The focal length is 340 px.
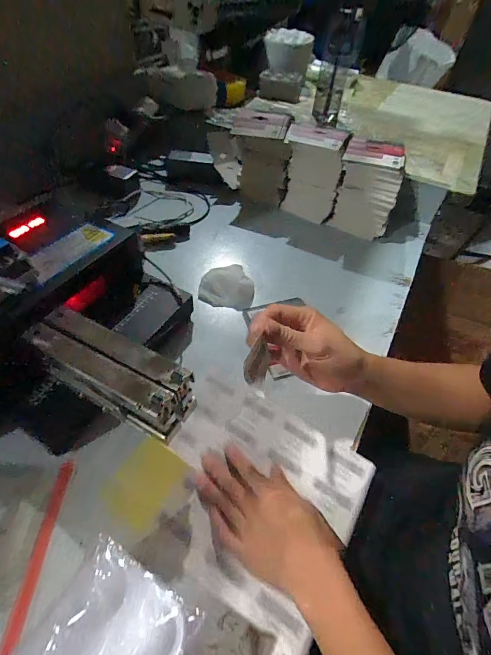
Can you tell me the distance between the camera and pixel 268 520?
13.08 inches

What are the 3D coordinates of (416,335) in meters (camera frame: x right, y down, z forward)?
(0.479, 0.021, 0.959)

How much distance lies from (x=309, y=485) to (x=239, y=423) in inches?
4.15

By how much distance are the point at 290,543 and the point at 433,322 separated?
817 mm

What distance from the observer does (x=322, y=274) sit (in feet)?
2.030

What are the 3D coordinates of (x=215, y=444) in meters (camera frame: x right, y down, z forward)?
(-0.035, 0.135, 0.396)

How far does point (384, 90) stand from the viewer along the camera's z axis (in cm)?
115.4

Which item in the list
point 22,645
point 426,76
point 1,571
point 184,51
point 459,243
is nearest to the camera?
point 22,645

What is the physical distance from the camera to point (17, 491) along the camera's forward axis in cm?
35.4

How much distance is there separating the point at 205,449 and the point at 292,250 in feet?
1.363

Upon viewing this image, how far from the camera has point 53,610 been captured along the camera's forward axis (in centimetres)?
22.7

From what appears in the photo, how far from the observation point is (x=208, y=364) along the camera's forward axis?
477 millimetres

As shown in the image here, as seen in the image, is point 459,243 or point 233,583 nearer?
point 233,583

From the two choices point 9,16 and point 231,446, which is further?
point 9,16

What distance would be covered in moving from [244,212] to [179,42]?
408mm

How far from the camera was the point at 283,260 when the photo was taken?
0.637 m

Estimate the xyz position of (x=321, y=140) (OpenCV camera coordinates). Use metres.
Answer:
(0.146, -0.359, 0.655)

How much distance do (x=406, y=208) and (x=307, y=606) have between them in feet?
2.321

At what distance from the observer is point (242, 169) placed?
29.15 inches

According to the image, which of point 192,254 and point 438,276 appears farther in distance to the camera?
point 438,276

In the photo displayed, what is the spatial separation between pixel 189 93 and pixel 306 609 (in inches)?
41.41

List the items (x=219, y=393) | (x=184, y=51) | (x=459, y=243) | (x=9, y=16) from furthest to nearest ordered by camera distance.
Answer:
1. (x=459, y=243)
2. (x=184, y=51)
3. (x=9, y=16)
4. (x=219, y=393)

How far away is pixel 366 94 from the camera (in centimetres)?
111.9
